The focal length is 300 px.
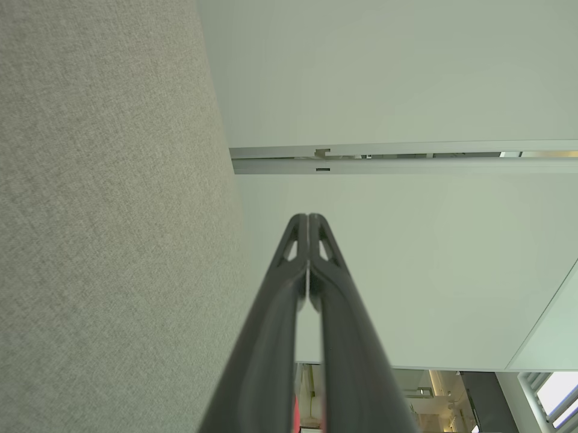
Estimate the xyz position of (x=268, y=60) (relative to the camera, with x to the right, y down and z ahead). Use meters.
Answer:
(-0.042, -0.324, 0.594)

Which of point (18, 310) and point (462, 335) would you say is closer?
point (18, 310)

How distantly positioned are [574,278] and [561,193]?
1.131 ft

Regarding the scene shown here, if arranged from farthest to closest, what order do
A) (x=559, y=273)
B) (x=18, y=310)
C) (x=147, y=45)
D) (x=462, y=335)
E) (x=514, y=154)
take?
(x=462, y=335)
(x=559, y=273)
(x=514, y=154)
(x=147, y=45)
(x=18, y=310)

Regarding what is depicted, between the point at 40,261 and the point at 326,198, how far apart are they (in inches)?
26.33

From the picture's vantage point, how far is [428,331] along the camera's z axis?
3.421 ft

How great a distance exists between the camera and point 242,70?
611 mm

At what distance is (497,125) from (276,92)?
19.33 inches

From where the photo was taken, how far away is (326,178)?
74.0 cm

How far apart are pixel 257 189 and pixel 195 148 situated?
19.01 inches

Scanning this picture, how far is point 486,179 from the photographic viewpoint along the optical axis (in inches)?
27.12

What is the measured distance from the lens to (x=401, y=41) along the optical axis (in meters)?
0.54

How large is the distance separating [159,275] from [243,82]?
51.4 cm

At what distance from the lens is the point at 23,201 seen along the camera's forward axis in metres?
0.14

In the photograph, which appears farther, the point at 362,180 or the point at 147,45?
the point at 362,180

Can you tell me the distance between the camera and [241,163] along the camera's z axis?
0.74 metres

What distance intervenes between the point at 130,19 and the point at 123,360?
238 millimetres

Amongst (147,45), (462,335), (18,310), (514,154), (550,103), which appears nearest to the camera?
(18,310)

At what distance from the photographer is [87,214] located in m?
0.17

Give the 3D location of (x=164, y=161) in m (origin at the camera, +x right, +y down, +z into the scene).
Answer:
(-0.103, -0.046, 0.242)

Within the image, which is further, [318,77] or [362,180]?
[362,180]

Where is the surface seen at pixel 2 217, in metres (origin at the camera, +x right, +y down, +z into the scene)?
(-0.127, 0.000, 0.128)

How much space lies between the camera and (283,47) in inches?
22.66
